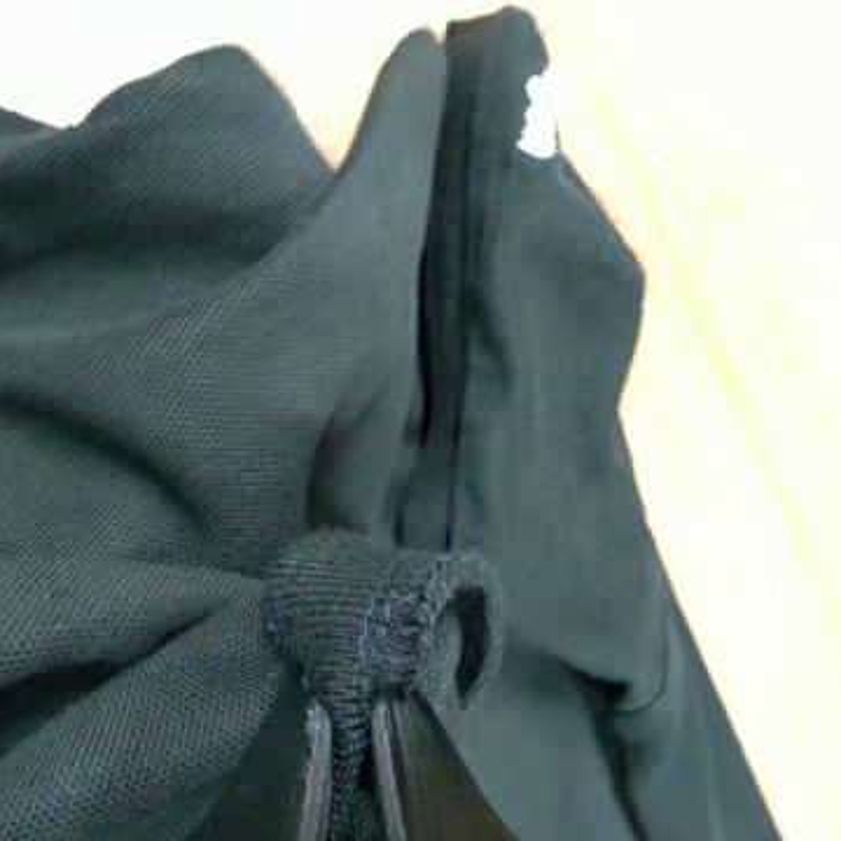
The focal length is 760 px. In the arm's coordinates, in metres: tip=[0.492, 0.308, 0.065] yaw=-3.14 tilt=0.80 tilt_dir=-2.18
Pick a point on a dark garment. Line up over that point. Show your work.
Dark garment: at (120, 400)
Going straight down, the gripper lands at: (188, 645)
Gap right in the image ~ -0.029 m
Gap up in the image ~ 0.038 m
Image right, in the arm's axes = (cos(yaw), sin(yaw)) = (cos(-3.14), sin(-3.14)) = (-1.000, -0.002)
Image up, in the arm's axes = (-sin(yaw), cos(yaw)) = (0.002, -1.000)
Move = gap right * image right + gap up * image up = -0.029 * (-1.000, -0.002) + 0.038 * (0.002, -1.000) = (0.029, -0.038) m
Target = tip + move = (0.492, 0.308) + (0.029, -0.038) = (0.521, 0.270) m
Distance to move = sqrt(0.029**2 + (-0.038)**2) = 0.048 m
Lined up already (within 0.02 m)? 0.048 >= 0.02, so no
